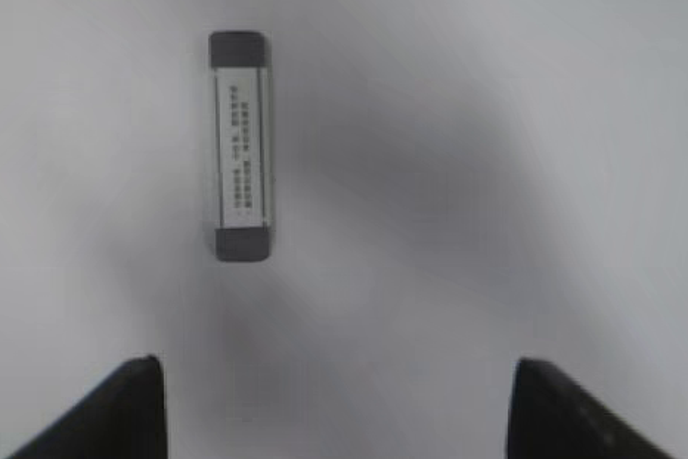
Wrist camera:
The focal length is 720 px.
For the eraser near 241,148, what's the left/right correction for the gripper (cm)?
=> Roughly 2.5 centimetres to the left.
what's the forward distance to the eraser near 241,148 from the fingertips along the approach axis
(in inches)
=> 3.7 inches.
